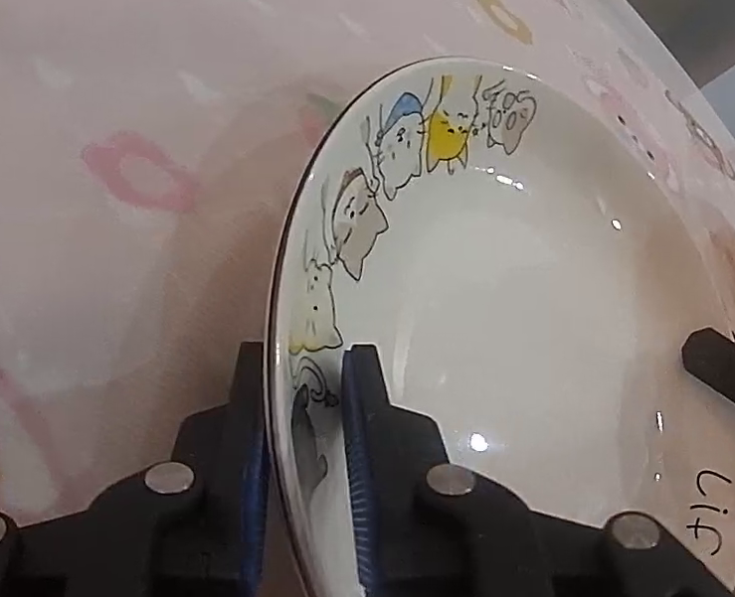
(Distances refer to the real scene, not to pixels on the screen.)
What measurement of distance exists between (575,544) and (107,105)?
0.129 metres

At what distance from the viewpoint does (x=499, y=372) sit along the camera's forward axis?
0.172 m

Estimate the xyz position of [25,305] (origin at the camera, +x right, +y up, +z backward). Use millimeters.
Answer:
(-65, -3, -105)

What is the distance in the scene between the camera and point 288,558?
12.2 centimetres

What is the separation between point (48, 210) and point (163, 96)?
0.142 ft

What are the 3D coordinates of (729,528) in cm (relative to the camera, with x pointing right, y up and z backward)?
(13.1, -8.7, -18.1)

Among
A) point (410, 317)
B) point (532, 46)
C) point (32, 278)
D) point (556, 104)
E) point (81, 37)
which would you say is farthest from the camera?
point (532, 46)

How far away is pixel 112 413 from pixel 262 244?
0.177 ft

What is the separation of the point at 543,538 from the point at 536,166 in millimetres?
146

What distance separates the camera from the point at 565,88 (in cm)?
26.8

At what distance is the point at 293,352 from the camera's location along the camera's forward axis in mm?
115

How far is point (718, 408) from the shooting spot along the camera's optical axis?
0.681ft

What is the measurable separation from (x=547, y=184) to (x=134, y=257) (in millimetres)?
140

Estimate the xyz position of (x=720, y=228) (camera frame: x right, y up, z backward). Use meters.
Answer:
(0.226, 0.035, -0.341)

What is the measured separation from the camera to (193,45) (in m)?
0.147

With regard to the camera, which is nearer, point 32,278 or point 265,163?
point 32,278

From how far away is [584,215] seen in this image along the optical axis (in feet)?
0.689

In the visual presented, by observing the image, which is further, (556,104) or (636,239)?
(636,239)

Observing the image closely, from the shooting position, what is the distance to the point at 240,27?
0.159 metres

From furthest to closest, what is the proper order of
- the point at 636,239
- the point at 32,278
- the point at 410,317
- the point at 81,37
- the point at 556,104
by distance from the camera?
the point at 636,239 → the point at 556,104 → the point at 410,317 → the point at 81,37 → the point at 32,278

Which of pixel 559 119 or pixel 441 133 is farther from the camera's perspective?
pixel 559 119

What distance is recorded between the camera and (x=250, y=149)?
148mm

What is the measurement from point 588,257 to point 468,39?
0.328ft
